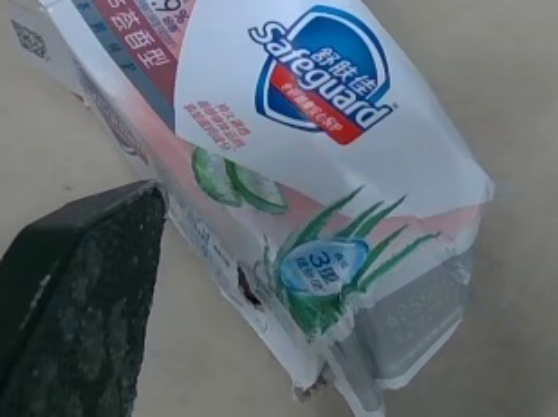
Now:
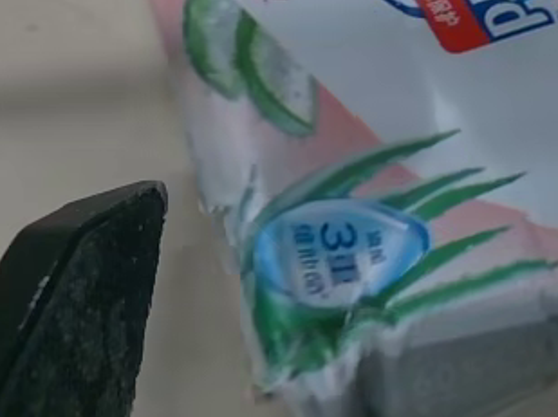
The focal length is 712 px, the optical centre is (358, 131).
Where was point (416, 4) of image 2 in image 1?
[315, 125]
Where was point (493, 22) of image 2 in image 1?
[361, 120]
